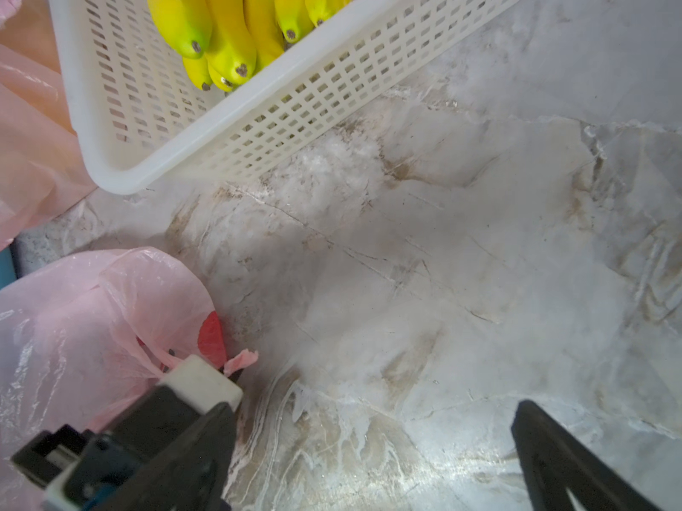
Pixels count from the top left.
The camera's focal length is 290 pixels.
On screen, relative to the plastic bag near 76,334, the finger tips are lower.
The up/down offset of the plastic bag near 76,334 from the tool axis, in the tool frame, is 11.3 cm down.
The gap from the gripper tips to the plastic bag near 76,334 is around 36.7 cm.
